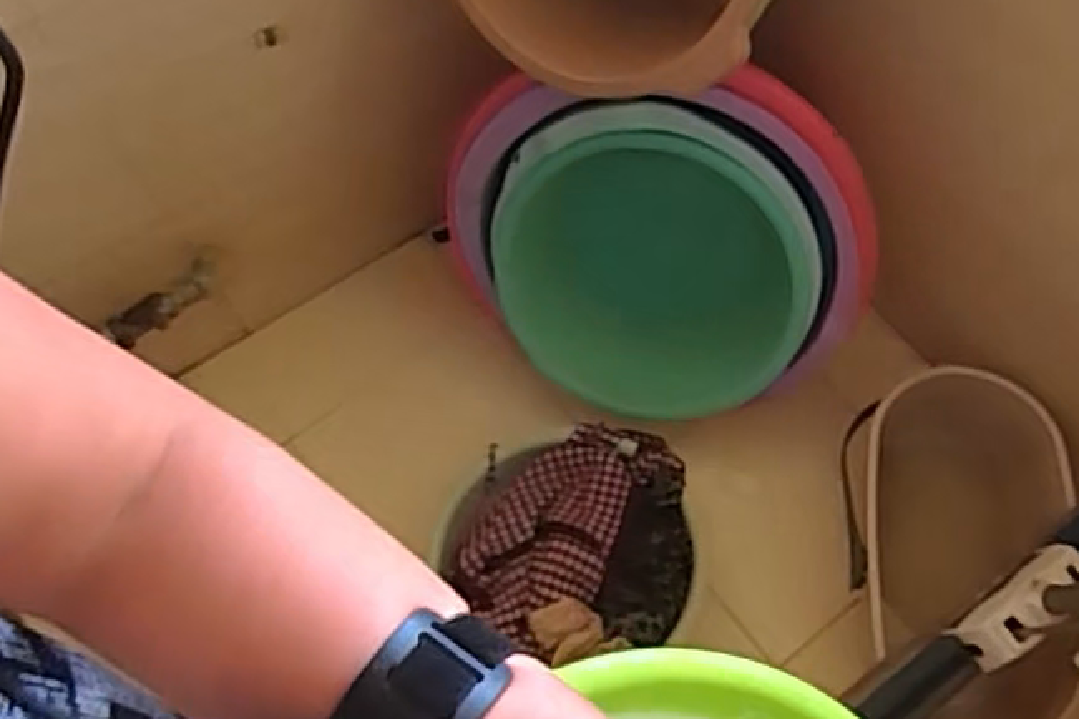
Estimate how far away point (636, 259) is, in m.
1.165
